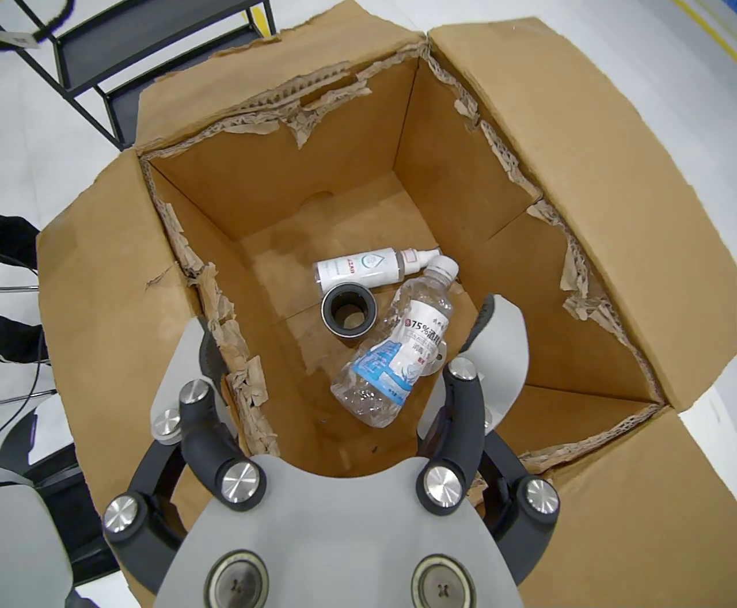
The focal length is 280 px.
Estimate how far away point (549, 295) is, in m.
0.19
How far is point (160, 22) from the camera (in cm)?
83.3
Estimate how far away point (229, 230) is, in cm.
30.6
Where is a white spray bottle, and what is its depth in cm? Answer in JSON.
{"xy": [360, 266], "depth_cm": 28.8}
